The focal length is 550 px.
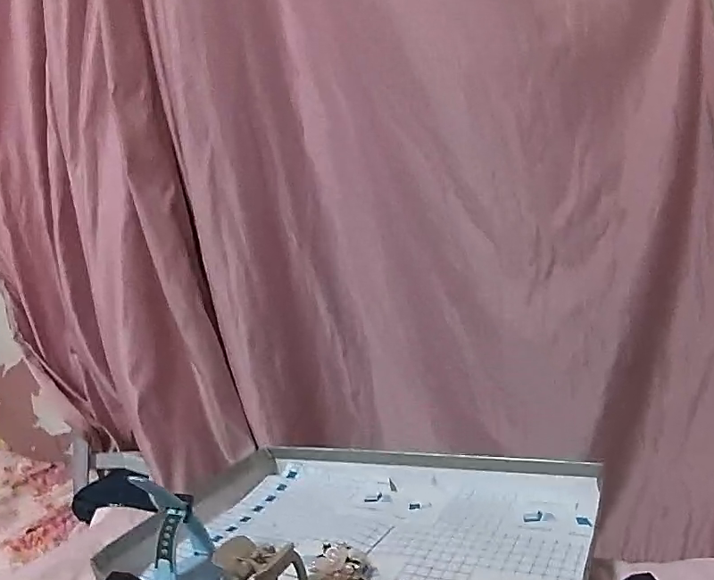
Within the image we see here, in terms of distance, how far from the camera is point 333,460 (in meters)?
0.52

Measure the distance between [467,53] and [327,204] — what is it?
36.7cm

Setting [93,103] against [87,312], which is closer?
[93,103]

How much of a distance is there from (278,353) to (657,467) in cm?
68.1

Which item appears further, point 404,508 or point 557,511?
point 404,508

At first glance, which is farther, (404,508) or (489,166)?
(489,166)

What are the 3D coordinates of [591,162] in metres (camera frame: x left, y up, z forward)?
(-0.325, 0.196, 0.722)

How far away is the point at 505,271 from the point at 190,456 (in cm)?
62.1

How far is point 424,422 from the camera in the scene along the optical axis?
0.93 metres

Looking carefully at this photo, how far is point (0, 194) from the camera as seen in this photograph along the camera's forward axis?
4.459ft

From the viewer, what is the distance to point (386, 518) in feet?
1.38

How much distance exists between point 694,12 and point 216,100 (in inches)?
31.48

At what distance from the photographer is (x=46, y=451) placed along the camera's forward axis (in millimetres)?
1691

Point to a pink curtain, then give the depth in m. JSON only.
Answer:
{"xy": [391, 157], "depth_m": 0.886}

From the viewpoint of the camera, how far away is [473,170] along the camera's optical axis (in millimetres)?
805

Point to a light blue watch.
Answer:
[178, 551]

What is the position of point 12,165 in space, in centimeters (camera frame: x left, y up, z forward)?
(100.3, 42.9, 137.6)

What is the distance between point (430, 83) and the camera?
0.81 m

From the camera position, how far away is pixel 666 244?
2.270 ft
